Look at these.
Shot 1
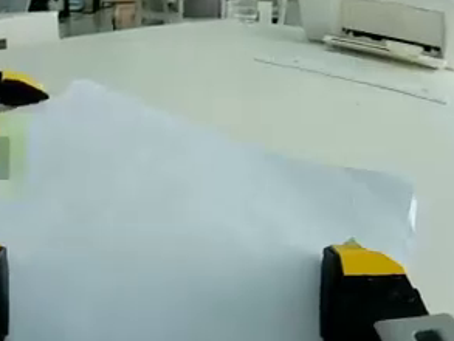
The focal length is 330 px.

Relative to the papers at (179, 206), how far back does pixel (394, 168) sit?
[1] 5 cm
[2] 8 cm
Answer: 1
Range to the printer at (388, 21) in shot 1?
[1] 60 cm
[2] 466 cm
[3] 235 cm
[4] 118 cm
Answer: 1
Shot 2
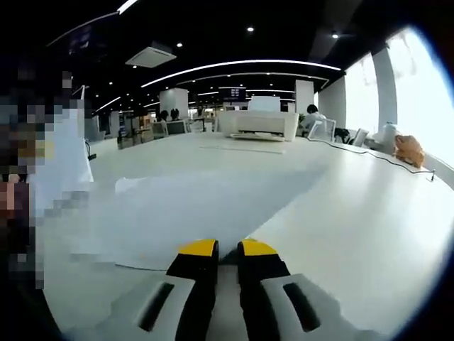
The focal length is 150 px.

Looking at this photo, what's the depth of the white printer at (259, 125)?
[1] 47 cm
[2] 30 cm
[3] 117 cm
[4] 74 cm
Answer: 4
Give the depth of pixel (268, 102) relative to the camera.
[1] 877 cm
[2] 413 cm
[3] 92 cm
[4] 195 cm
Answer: 3
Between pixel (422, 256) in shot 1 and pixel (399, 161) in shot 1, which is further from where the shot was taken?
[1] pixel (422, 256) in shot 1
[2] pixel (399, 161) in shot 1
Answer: 2
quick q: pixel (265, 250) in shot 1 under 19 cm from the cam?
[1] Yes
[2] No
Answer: 1
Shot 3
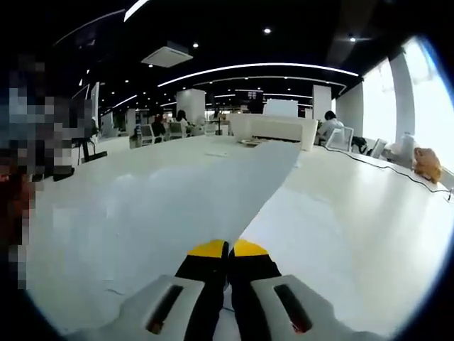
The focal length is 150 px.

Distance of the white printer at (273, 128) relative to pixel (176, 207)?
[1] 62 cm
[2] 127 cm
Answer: 1
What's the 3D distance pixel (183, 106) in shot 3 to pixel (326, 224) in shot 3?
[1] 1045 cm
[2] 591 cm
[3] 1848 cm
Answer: 2
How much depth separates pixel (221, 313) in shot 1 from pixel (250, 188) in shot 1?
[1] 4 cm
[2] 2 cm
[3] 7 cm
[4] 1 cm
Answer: 3
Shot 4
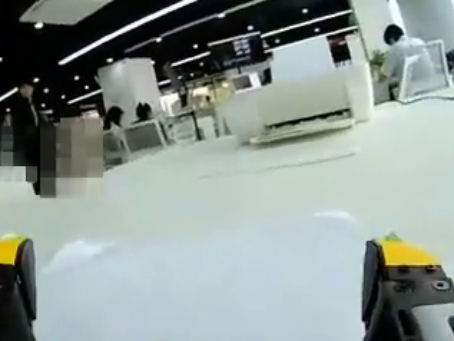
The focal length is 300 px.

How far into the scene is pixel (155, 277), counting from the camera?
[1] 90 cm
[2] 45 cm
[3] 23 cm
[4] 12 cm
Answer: 3
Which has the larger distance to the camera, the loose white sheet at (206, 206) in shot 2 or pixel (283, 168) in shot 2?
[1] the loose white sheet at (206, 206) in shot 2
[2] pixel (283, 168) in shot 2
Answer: 2
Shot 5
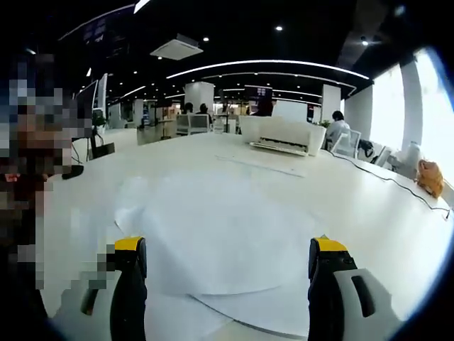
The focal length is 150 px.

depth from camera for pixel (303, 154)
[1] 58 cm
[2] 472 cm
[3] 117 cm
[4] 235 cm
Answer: 1
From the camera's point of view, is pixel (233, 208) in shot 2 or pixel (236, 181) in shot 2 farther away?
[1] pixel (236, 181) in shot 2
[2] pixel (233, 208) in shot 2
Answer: 1
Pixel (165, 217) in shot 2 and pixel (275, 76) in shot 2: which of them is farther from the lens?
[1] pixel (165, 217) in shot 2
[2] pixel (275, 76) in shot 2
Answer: 2
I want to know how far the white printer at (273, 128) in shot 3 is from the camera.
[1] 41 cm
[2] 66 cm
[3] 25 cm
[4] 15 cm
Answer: 2
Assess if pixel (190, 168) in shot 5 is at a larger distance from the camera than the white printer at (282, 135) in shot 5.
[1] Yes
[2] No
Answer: 2
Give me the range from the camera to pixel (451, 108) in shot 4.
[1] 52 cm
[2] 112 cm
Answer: 1
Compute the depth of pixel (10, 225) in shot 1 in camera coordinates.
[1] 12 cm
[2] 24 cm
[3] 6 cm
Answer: 1
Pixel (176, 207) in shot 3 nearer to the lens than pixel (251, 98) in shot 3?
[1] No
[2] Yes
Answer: 2
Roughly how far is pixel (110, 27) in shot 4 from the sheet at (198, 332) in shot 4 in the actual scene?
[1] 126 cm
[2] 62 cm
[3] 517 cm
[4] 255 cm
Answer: 3
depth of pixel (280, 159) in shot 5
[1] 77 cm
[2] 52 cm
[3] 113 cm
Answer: 2
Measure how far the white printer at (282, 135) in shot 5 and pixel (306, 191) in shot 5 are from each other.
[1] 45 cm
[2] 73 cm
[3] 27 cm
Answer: 1
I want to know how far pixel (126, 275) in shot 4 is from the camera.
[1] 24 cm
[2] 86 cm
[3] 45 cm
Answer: 1
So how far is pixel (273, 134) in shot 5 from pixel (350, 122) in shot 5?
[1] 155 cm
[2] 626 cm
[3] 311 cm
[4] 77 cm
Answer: 2
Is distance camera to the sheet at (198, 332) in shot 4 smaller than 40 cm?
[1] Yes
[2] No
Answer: 1
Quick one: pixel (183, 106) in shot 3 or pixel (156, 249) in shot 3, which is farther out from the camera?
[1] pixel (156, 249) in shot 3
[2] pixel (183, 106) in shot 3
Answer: 2
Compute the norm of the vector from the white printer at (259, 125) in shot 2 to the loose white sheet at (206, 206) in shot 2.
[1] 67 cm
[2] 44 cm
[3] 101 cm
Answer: 1
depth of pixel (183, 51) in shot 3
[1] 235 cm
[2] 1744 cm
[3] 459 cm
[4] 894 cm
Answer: 1
